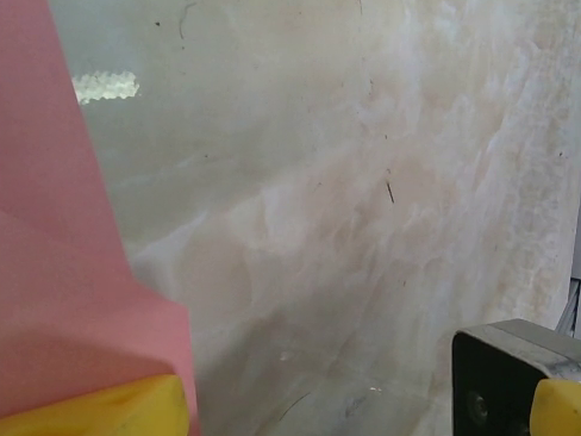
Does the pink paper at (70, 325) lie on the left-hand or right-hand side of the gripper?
left

